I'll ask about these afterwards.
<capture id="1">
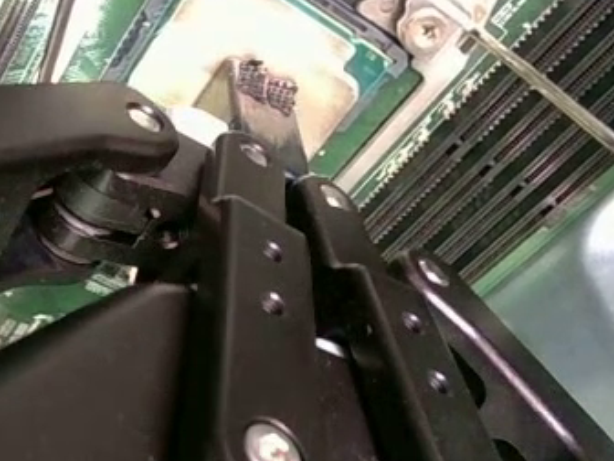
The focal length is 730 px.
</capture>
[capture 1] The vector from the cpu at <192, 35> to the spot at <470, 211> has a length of 0.083 m.
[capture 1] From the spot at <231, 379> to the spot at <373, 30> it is 0.098 m.
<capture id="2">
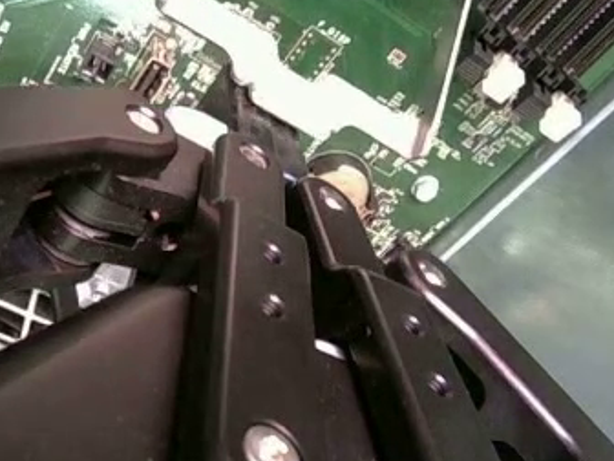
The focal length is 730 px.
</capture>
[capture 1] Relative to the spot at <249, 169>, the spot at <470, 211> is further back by 0.060 m.
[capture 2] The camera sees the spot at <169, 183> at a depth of 0.118 m.
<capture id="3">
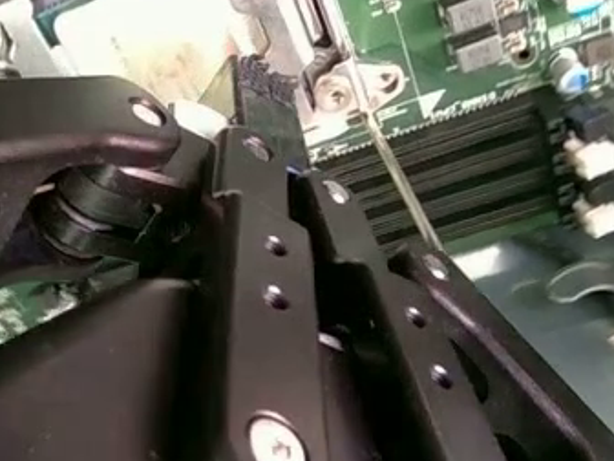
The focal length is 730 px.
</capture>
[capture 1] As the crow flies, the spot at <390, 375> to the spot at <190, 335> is 0.026 m.
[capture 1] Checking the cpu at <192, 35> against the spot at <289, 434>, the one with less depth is the spot at <289, 434>.
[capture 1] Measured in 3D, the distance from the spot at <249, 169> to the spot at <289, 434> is 0.063 m.
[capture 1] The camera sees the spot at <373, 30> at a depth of 0.151 m.
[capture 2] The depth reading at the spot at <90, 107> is 0.109 m.
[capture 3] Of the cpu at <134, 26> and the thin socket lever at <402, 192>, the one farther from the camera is the thin socket lever.
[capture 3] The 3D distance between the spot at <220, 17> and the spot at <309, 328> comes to 0.099 m.
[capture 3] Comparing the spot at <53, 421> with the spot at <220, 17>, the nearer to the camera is the spot at <53, 421>.
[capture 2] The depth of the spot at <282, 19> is 0.189 m.
